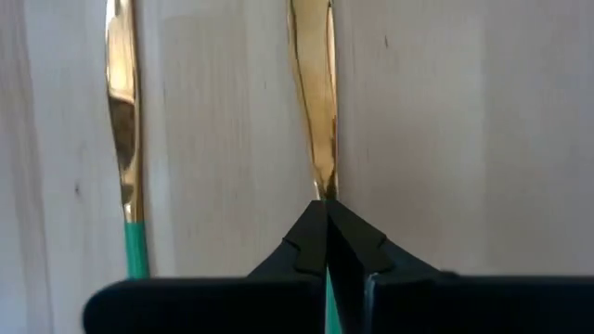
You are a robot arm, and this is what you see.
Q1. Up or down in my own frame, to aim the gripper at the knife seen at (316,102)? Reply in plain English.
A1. In the gripper's frame, the vertical direction toward the knife seen at (316,102) is up.

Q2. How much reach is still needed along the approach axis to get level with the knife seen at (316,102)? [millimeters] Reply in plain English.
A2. The fingertips would draw even with the knife seen at (316,102) after a forward move of 28 mm.

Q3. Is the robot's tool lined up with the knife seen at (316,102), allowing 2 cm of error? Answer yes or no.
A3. No

